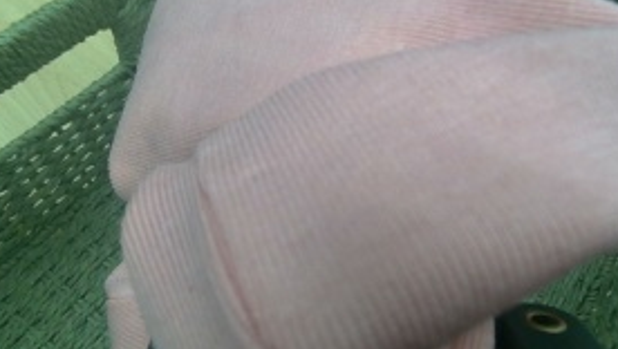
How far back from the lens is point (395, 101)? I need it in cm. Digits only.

6.1

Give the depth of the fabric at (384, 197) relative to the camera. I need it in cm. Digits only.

5.7

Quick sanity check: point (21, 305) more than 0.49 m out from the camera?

No.

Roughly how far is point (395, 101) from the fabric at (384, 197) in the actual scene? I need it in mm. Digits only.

13

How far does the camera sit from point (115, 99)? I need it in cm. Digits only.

24.1

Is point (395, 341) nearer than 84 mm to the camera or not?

Yes.

